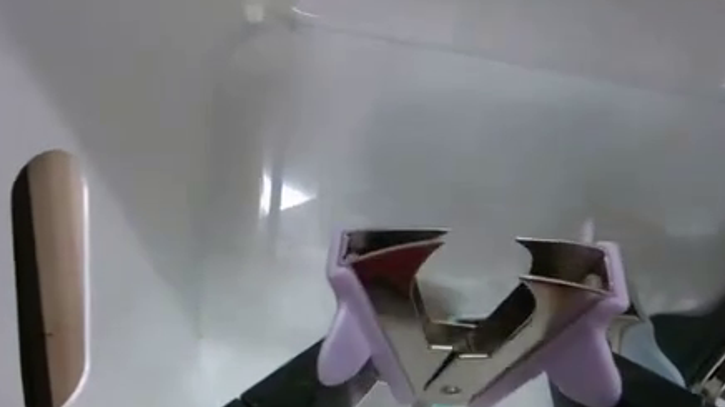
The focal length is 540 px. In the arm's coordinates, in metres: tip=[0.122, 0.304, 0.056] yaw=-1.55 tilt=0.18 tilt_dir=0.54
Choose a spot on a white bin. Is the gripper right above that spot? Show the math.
White bin: pixel (278, 103)
Going straight down, the gripper lands at: (453, 367)
Error right in the image ≈ -0.051 m
Error up in the image ≈ 0.058 m
Image right, in the arm's axes = (cos(yaw), sin(yaw)) = (cos(-1.55), sin(-1.55)) = (0.021, -1.000)
Image up, in the arm's axes = (-sin(yaw), cos(yaw)) = (1.000, 0.021)
Move = error right × image right + error up × image up = -0.051 × (0.021, -1.000) + 0.058 × (1.000, 0.021) = (0.057, 0.052) m
New position = tip + move = (0.122, 0.304) + (0.057, 0.052) = (0.179, 0.356) m
Distance to move = √(0.057² + 0.052²) = 0.077 m
Lined up (within 0.02 m)? 0.077 ≥ 0.02, so no
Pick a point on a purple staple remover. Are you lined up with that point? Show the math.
Purple staple remover: pixel (449, 361)
Going straight down, the gripper lands at: (453, 367)
Error right in the image ≈ -0.001 m
Error up in the image ≈ 0.011 m
Image right, in the arm's axes = (cos(yaw), sin(yaw)) = (cos(-1.55), sin(-1.55)) = (0.021, -1.000)
Image up, in the arm's axes = (-sin(yaw), cos(yaw)) = (1.000, 0.021)
Move = error right × image right + error up × image up = -0.001 × (0.021, -1.000) + 0.011 × (1.000, 0.021) = (0.011, 0.001) m
New position = tip + move = (0.122, 0.304) + (0.011, 0.001) = (0.133, 0.305) m
Distance to move = √(0.011² + 0.001²) = 0.011 m
Lined up (within 0.02 m)? 0.011 < 0.02, so yes
